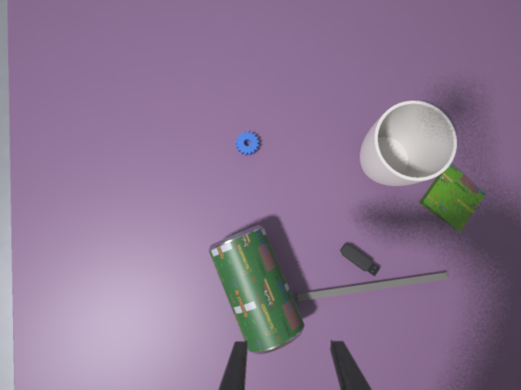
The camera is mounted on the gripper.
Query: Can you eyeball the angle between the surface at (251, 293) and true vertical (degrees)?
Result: 81 degrees
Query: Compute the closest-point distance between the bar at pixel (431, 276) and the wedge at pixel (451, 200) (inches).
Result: 2 inches
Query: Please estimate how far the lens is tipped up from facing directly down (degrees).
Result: 7 degrees
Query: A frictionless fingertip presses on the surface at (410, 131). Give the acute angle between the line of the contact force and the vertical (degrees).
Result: 81 degrees
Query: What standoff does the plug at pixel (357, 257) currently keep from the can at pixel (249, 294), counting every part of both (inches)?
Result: 3 inches
